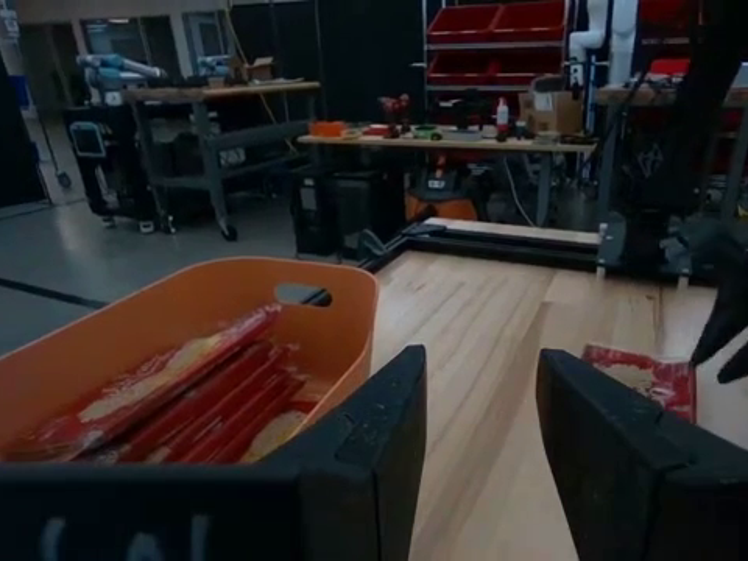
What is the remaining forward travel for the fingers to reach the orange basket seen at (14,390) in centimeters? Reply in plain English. The orange basket seen at (14,390) is 17.8cm ahead.
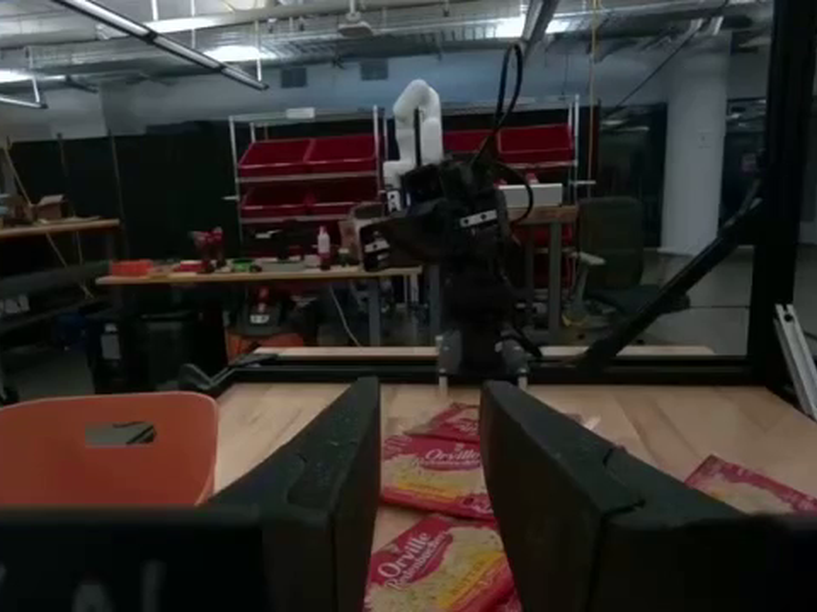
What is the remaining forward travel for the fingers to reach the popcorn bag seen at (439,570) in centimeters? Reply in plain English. The popcorn bag seen at (439,570) is 21.2cm ahead.
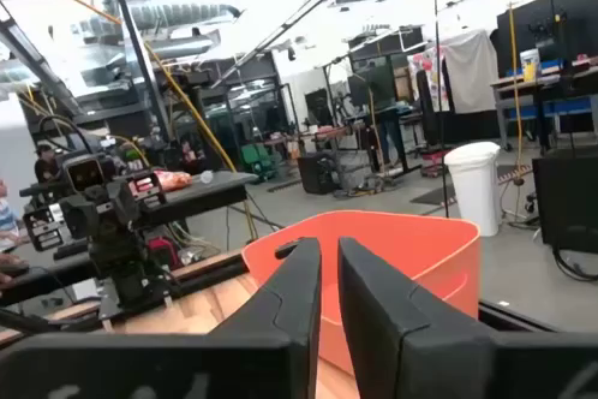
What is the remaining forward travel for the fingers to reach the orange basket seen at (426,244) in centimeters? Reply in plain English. The orange basket is 31.7cm ahead.
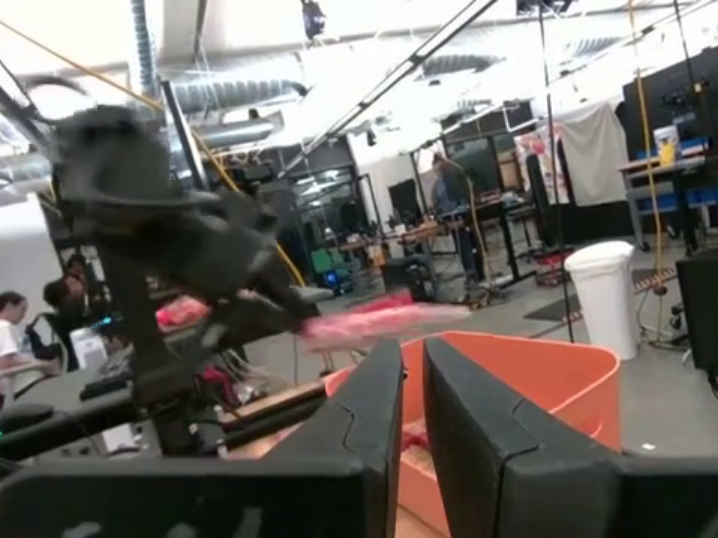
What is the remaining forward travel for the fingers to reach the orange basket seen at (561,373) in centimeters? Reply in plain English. The orange basket is 29.3cm ahead.
